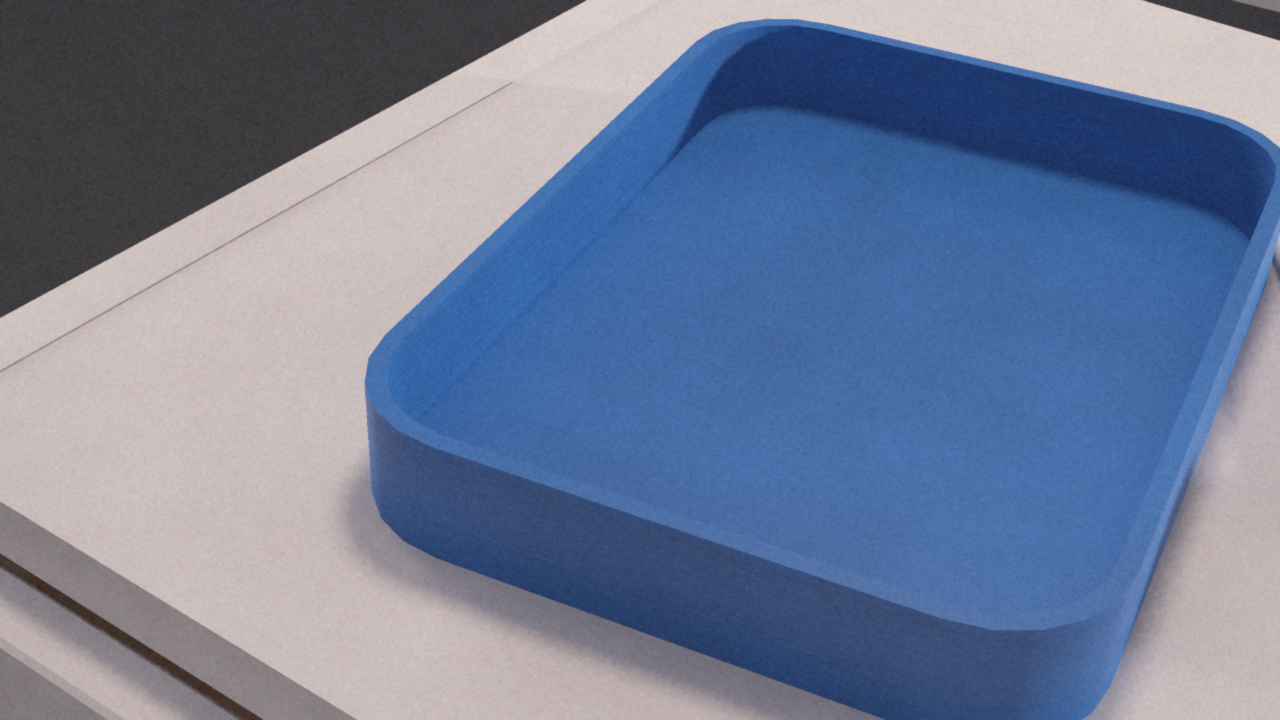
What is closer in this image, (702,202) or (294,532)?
(294,532)

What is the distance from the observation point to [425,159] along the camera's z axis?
381 mm

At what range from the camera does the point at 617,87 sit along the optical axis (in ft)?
1.34

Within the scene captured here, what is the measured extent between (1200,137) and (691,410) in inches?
4.86

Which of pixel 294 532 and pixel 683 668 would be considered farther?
pixel 294 532

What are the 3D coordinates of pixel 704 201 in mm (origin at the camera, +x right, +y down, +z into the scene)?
(13, -31, 365)

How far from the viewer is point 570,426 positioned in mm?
305

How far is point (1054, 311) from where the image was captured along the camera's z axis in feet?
1.11

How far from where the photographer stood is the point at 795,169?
1.233 ft

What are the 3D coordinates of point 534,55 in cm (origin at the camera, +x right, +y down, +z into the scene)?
(-2.4, -6.8, 41.9)

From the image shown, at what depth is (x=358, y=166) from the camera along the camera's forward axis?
0.38 meters

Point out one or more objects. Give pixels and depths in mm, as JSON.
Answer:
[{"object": "tray", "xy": [843, 369], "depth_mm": 321}]

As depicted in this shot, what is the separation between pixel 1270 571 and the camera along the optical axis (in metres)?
0.29

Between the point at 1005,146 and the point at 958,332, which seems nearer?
the point at 958,332

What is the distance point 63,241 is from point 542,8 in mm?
979

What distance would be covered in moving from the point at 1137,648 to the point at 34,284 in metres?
2.33

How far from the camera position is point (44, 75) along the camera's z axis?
114.25 inches

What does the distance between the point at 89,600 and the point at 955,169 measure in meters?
0.19
